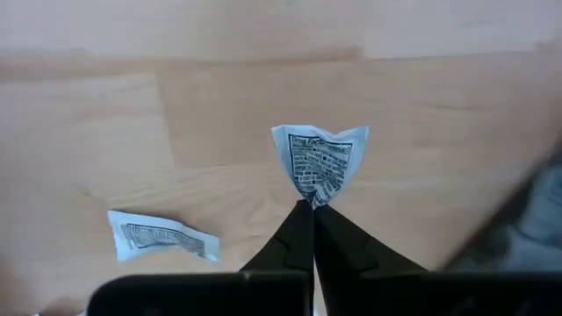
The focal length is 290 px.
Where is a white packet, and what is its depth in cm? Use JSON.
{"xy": [145, 233], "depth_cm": 15.3}
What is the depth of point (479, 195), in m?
0.167
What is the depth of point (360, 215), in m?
0.163
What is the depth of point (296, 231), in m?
0.078
